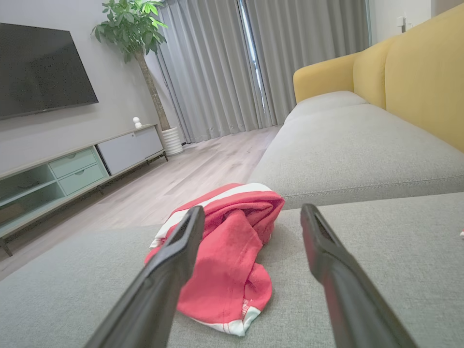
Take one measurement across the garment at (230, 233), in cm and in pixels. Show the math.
Physical span ≈ 18.1 cm
Opposite edges: (187, 316), (256, 183)
Apparent span = √((256 - 187)² + (316 - 183)²) = 150 px
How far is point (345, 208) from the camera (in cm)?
38.2
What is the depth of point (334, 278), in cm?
7.4
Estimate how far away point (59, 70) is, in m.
2.148
